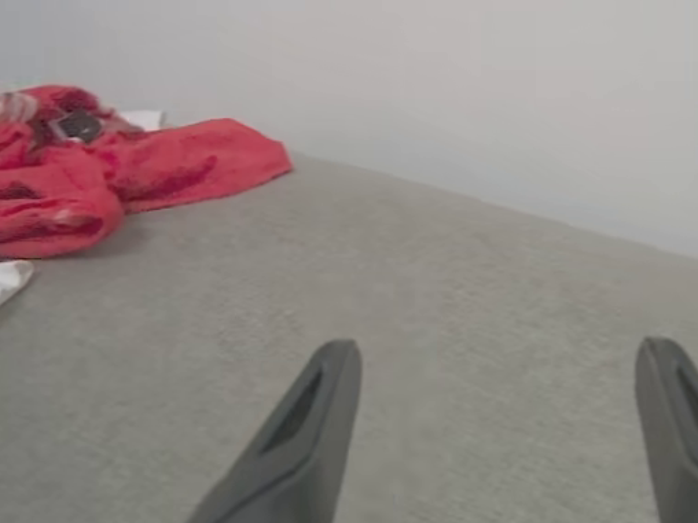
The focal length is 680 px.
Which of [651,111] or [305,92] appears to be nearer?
[651,111]

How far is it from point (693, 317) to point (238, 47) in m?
0.538

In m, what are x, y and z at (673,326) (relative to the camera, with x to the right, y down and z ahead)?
(0.149, 0.031, 0.295)

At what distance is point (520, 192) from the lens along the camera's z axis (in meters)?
0.572

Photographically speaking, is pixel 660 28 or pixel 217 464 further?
pixel 660 28

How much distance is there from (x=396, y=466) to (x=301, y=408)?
15.4 cm

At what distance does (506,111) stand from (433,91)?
7.0 centimetres

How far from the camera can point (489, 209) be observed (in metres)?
0.412

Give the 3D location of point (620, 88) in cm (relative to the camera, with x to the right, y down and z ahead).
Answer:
(20.4, -13.1, 48.5)

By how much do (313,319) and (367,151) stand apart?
1.195 feet

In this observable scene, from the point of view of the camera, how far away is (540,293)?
1.056 ft

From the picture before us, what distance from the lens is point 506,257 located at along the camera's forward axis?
1.158ft

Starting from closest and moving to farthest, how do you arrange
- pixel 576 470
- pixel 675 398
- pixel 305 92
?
1. pixel 675 398
2. pixel 576 470
3. pixel 305 92

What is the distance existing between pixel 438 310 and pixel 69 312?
0.169m

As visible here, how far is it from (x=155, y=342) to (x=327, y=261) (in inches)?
3.61

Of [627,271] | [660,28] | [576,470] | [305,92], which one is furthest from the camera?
[305,92]

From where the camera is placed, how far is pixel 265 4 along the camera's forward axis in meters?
0.655

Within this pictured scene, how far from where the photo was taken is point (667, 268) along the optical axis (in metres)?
0.339

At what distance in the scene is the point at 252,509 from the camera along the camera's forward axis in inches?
3.14

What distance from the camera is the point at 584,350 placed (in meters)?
0.281

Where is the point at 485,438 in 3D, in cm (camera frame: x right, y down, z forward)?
(4.9, 6.4, 24.4)

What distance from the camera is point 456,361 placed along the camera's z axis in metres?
0.280
